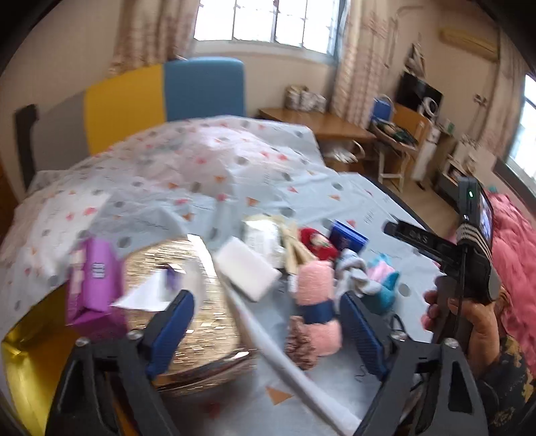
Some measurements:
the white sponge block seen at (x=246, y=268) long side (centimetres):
10
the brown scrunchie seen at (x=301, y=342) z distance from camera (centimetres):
23
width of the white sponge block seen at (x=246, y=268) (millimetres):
60
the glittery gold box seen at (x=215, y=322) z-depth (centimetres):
17
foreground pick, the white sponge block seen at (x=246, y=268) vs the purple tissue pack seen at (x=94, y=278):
purple tissue pack
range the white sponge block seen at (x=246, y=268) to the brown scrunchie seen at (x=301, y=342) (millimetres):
138
